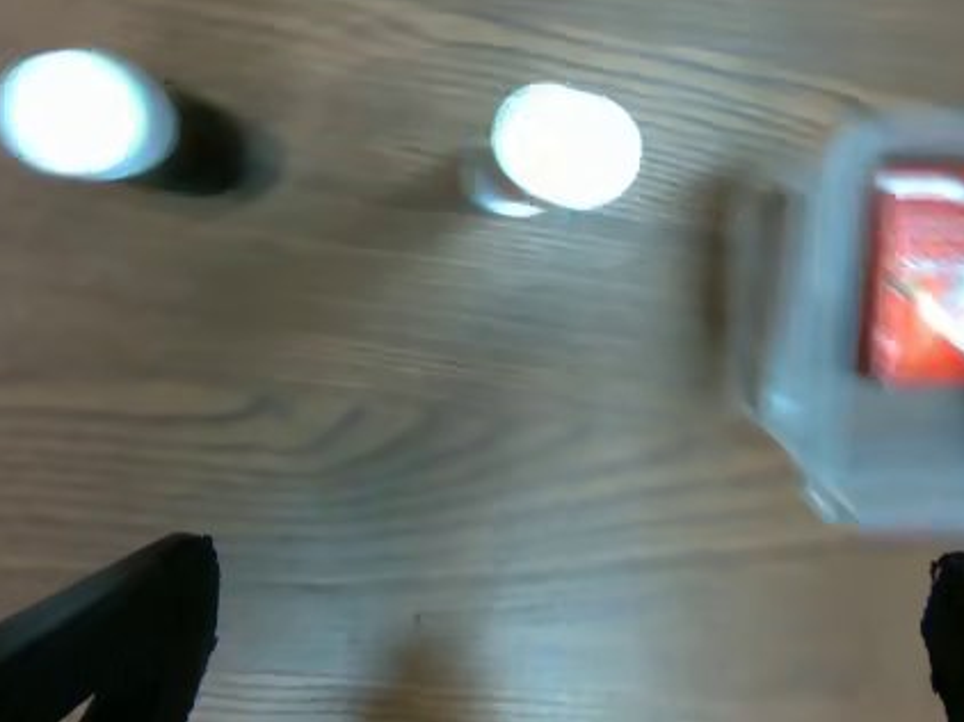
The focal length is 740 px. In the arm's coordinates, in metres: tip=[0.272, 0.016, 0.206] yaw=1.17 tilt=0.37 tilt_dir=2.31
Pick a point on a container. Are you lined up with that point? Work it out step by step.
Container: at (910, 460)
Going straight down, the gripper lands at: (481, 334)
Gap right in the picture ≈ 0.202 m
Gap up in the picture ≈ -0.063 m
Picture right, in the arm's axes = (cos(yaw), sin(yaw)) = (cos(1.17), sin(1.17)) = (0.390, 0.921)
Picture up, in the arm's axes = (-sin(yaw), cos(yaw)) = (-0.921, 0.390)
Move = gap right × picture right + gap up × picture up = 0.202 × (0.390, 0.921) + (-0.063) × (-0.921, 0.390) = (0.137, 0.161) m
New position = tip + move = (0.272, 0.016) + (0.137, 0.161) = (0.409, 0.177) m
Length of the move = √(0.137² + 0.161²) = 0.211 m
Lined up (within 0.02 m)? 0.211 ≥ 0.02, so no
